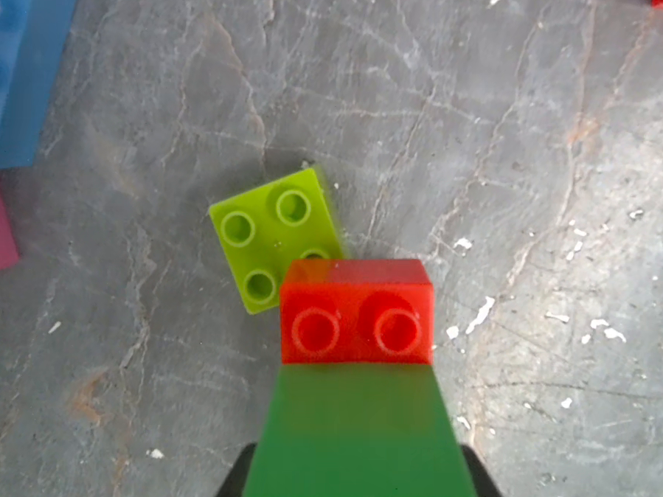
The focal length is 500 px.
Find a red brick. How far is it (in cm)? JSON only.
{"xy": [355, 311], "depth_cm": 10.1}
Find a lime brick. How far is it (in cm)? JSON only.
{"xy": [273, 229], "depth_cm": 13.6}
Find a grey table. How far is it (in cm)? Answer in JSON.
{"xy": [653, 300], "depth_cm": 16.0}
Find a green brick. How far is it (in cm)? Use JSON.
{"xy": [355, 453], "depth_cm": 7.5}
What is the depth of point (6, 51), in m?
0.131
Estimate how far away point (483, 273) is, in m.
0.159
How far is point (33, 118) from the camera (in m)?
0.147
